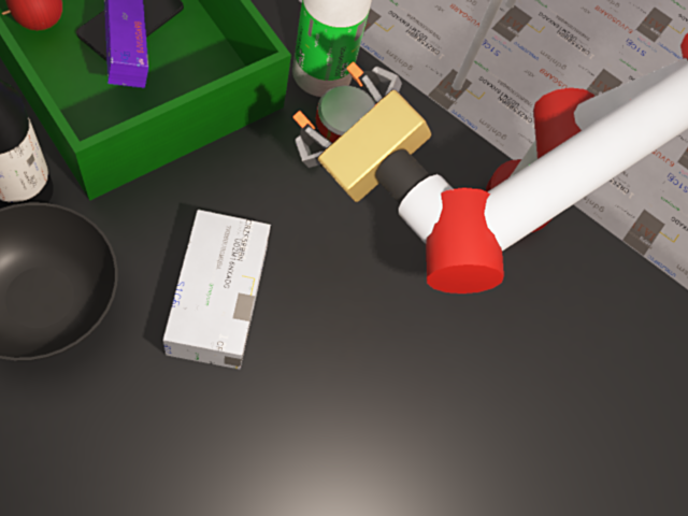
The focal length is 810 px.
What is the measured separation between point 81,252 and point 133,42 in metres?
0.287

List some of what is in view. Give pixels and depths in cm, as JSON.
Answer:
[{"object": "box", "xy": [216, 290], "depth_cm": 96.2}, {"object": "can", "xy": [341, 111], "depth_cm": 112.3}, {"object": "bowl", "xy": [28, 282], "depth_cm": 99.2}]

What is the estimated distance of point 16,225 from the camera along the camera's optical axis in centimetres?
98.3

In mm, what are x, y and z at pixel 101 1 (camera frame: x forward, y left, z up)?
(1176, 353, 373)

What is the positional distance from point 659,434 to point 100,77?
35.12 inches

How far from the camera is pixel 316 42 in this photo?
3.498 feet

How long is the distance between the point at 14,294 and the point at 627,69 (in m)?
2.062

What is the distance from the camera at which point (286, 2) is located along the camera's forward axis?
4.033 feet

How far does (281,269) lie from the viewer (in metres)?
1.052

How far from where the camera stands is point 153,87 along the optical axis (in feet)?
3.709

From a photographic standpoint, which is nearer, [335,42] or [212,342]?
[212,342]

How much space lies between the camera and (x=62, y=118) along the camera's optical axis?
0.958 metres

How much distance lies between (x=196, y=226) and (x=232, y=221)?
0.147 feet

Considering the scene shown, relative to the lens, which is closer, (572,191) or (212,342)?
(572,191)

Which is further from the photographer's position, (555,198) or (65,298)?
(65,298)

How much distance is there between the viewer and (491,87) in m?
2.371

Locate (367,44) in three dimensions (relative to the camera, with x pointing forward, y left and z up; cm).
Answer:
(236.6, -6.8, 62.7)

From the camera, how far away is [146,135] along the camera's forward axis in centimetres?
100.3
